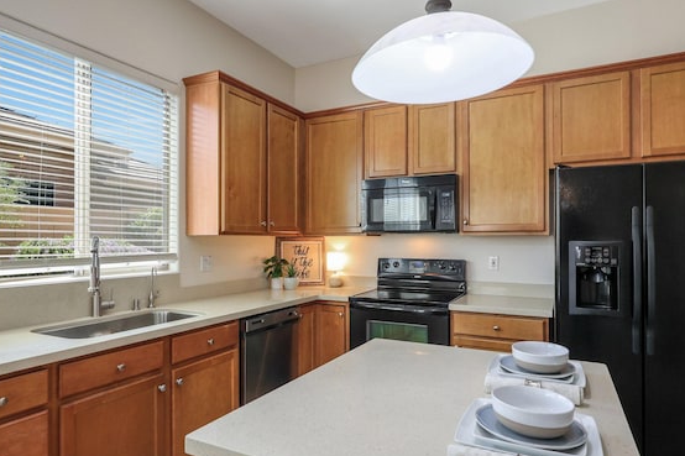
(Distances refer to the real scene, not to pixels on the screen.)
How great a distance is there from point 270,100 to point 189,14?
2.42 feet

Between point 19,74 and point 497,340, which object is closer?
point 19,74

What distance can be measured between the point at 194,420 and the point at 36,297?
3.16 ft

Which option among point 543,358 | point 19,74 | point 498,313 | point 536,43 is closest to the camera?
point 543,358

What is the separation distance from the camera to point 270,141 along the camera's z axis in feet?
10.4

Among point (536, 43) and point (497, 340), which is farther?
point (536, 43)

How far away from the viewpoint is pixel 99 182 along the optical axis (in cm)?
239

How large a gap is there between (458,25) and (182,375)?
194cm

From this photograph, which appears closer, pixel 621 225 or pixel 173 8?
pixel 621 225

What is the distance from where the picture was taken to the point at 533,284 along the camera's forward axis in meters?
3.05

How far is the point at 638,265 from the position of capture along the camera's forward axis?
7.12 feet

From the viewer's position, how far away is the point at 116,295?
2.39 metres

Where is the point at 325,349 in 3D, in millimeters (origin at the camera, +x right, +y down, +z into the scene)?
(-120, 881, 3106)

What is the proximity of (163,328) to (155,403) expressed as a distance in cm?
35

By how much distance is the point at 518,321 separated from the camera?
2.51 metres

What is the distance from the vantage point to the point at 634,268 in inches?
85.8

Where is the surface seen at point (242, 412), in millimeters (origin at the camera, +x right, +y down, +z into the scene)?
(-246, 457, 1057)

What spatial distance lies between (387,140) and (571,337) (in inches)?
71.9

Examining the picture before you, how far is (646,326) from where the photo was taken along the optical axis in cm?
216

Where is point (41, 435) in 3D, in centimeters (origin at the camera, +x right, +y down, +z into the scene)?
(-108, 75, 154)

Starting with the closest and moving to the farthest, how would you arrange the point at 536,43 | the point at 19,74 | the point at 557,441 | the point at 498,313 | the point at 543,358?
the point at 557,441
the point at 543,358
the point at 19,74
the point at 498,313
the point at 536,43

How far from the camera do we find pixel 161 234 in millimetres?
2738

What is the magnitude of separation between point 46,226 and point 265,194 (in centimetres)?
137
